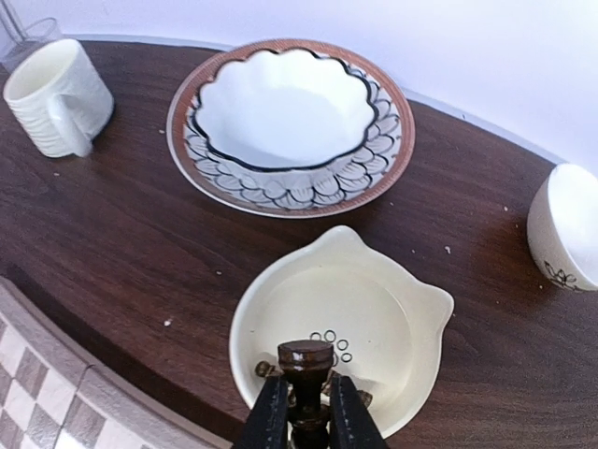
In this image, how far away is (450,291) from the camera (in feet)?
0.746

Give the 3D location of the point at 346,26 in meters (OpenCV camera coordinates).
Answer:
(0.045, -0.208, 0.292)

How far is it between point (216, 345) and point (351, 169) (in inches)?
6.69

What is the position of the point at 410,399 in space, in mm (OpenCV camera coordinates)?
(65, 107, 163)

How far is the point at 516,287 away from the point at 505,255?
0.031m

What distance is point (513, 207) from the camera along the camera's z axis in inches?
10.45

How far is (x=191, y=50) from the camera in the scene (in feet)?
1.107

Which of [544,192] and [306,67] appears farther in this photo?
[306,67]

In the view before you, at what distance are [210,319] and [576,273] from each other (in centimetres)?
27.5

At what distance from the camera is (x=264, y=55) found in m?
0.256

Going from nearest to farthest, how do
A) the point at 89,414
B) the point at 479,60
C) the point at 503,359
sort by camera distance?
the point at 89,414 → the point at 503,359 → the point at 479,60

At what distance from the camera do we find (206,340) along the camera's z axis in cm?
20.3

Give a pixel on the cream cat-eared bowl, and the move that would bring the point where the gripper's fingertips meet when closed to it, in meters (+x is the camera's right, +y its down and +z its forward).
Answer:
[374,299], offset (0.047, -0.001, 0.117)

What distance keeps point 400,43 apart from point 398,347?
0.956 ft

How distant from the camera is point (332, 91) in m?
0.263

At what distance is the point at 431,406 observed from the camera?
0.190m

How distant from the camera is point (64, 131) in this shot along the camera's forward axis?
0.206m

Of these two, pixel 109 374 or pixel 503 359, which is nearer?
pixel 109 374
